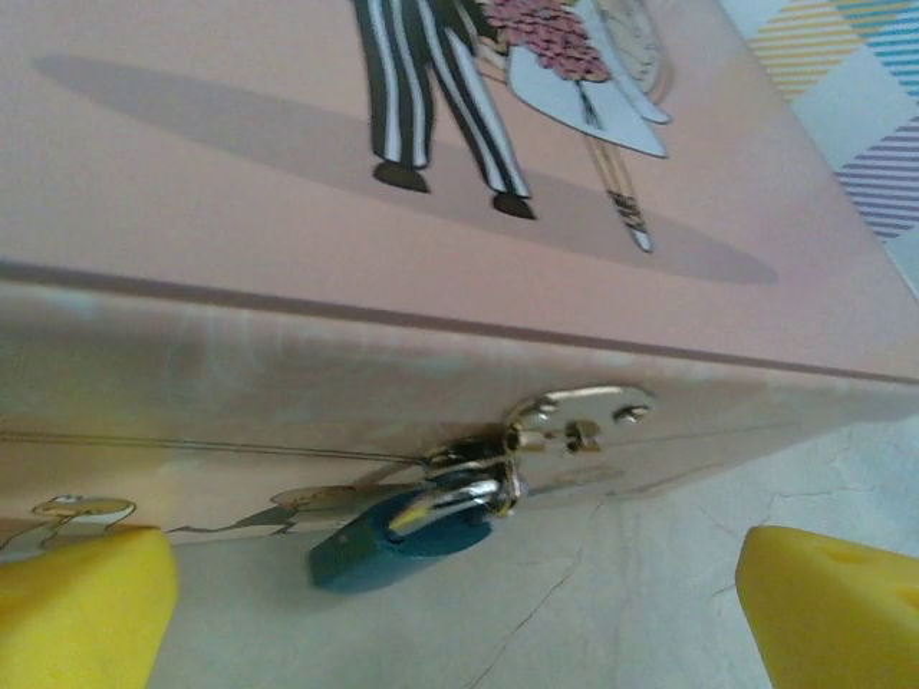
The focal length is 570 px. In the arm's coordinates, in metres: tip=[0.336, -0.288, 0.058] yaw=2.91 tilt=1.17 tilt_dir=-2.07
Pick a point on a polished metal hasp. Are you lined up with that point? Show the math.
Polished metal hasp: pixel (582, 414)
Spot straight below the gripper: (439, 567)
Error right in the image ≈ 0.001 m
Error up in the image ≈ 0.012 m
Image right, in the arm's axes = (cos(yaw), sin(yaw)) = (cos(2.91), sin(2.91)) = (-0.973, 0.230)
Image up, in the arm's axes = (-sin(yaw), cos(yaw)) = (-0.230, -0.973)
Move = error right · image right + error up · image up = 0.001 · (-0.973, 0.230) + 0.012 · (-0.230, -0.973) = (-0.004, -0.011) m
Goal = tip + move = (0.336, -0.288) + (-0.004, -0.011) = (0.332, -0.299) m
Length of the move = √((-0.004)² + (-0.011)²) = 0.012 m
Lined up (within 0.02 m)? 0.012 < 0.02, so yes
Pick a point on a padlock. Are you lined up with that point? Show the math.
Padlock: pixel (409, 530)
Spot straight below the gripper: (439, 567)
Error right in the image ≈ -0.008 m
Error up in the image ≈ 0.003 m
Image right, in the arm's axes = (cos(yaw), sin(yaw)) = (cos(2.91), sin(2.91)) = (-0.973, 0.230)
Image up, in the arm's axes = (-sin(yaw), cos(yaw)) = (-0.230, -0.973)
Move = error right · image right + error up · image up = -0.008 · (-0.973, 0.230) + 0.003 · (-0.230, -0.973) = (0.007, -0.005) m
Goal = tip + move = (0.336, -0.288) + (0.007, -0.005) = (0.343, -0.293) m
Length of the move = √(0.007² + (-0.005)²) = 0.009 m
Lined up (within 0.02 m)? 0.009 < 0.02, so yes
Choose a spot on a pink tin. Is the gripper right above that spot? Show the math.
Pink tin: pixel (217, 144)
Spot straight below the gripper: (439, 567)
Error right in the image ≈ -0.053 m
Error up in the image ≈ 0.020 m
Image right, in the arm's axes = (cos(yaw), sin(yaw)) = (cos(2.91), sin(2.91)) = (-0.973, 0.230)
Image up, in the arm's axes = (-sin(yaw), cos(yaw)) = (-0.230, -0.973)
Move = error right · image right + error up · image up = -0.053 · (-0.973, 0.230) + 0.020 · (-0.230, -0.973) = (0.047, -0.032) m
Goal = tip + move = (0.336, -0.288) + (0.047, -0.032) = (0.383, -0.320) m
Length of the move = √(0.047² + (-0.032)²) = 0.057 m
Lined up (within 0.02 m)? 0.057 ≥ 0.02, so no
